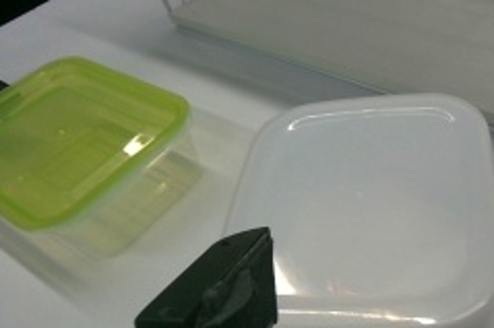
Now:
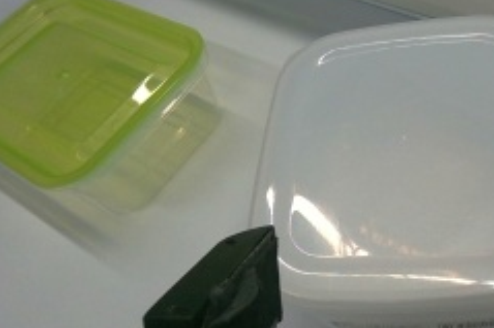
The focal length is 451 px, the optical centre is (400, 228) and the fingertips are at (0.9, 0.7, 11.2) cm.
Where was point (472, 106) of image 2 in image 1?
[419, 167]
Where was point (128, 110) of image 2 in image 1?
[114, 164]
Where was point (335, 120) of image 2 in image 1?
[300, 176]
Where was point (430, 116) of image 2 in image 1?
[384, 175]
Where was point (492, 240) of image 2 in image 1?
[430, 282]
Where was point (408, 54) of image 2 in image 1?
[367, 123]
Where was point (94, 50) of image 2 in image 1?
[90, 111]
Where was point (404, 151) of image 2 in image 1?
[358, 204]
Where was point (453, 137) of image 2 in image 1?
[402, 193]
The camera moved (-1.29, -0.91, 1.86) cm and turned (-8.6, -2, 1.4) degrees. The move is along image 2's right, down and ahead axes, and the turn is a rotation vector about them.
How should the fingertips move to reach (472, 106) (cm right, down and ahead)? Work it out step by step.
In image 1: (419, 167)
Lens distortion: small
Corrected for the turn = (419, 167) rotated by (8.6, 2, -1.4) degrees = (433, 95)
Shift in x = 433 - 472 = -39 px
Pixels from centre = 433 - 400 = 33 px
Depth = (focal length * move right - pixels from centre * move ahead) / shift = (451 * (-1.29) - 33 * 1.86) / (-39) = (-581.79 - 61.38) / (-39) = -643.17 / (-39) = 16.5 cm
Right of the camera = (x - centre x) * depth / focal length = (472 - 400) * 16.5 / 451 = 2.6 cm
Down from the camera = (y - centre y) * depth / focal length = (106 - 228) * 16.5 / 451 = -4.5 cm
From the fingertips = (right, down, depth) - fingertips = (2.6, -4.5, 16.5) - (0.9, 0.7, 11.2) = (1.7, -5.2, 5.3) cm
Between the fingers? no
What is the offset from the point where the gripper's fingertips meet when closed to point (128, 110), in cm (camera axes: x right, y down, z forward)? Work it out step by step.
In image 1: (114, 164)
Lens distortion: small
Corrected for the turn = (114, 164) rotated by (8.6, 2, -1.4) degrees = (125, 102)
Shift in y = 102 - 110 = -8 px, too small to triangulate
Estimated depth ~ 22.0 cm
Right of the camera = (x - centre x) * depth / focal length = (128 - 400) * 22.0 / 451 = -13.3 cm
Down from the camera = (y - centre y) * depth / focal length = (110 - 228) * 22.0 / 451 = -5.8 cm
From the fingertips = (right, down, depth) - fingertips = (-13.3, -5.8, 22.0) - (0.9, 0.7, 11.2) = (-14.2, -6.5, 10.8) cm
Between the fingers? no
